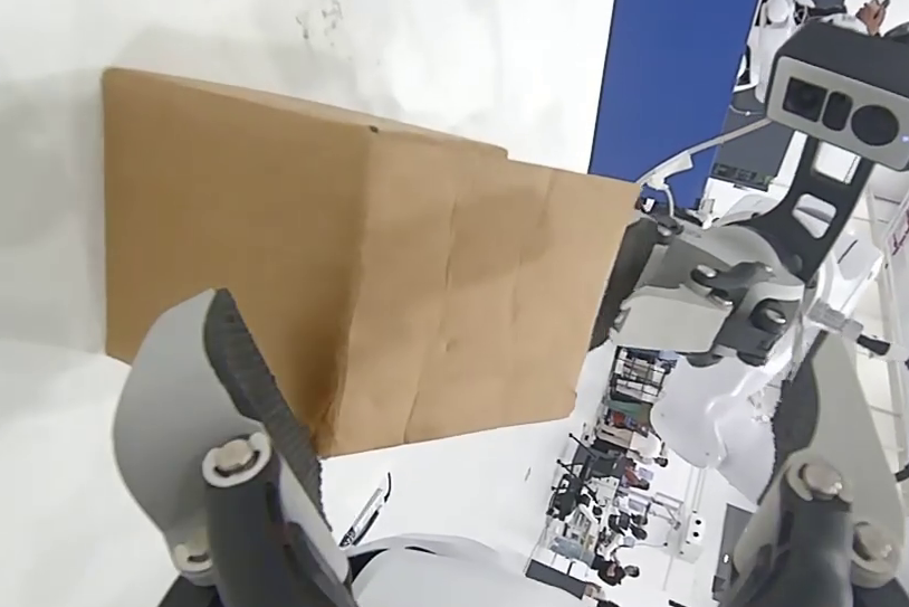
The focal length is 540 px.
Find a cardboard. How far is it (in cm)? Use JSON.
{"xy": [413, 281], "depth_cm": 12.8}
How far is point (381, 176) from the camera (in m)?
0.113
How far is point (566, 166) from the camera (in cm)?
54.3
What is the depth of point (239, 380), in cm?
8.7
